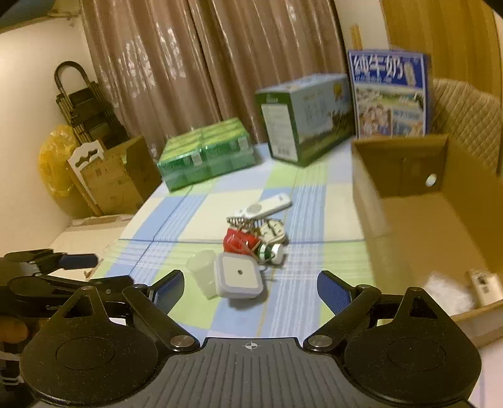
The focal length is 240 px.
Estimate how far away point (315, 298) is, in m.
0.30
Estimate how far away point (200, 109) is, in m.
1.54
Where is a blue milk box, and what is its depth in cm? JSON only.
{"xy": [390, 84], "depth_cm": 45.0}
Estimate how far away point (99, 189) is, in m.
1.21
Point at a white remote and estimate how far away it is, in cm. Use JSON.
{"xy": [262, 208], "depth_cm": 46.6}
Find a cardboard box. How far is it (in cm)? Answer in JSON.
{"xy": [446, 227], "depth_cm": 31.1}
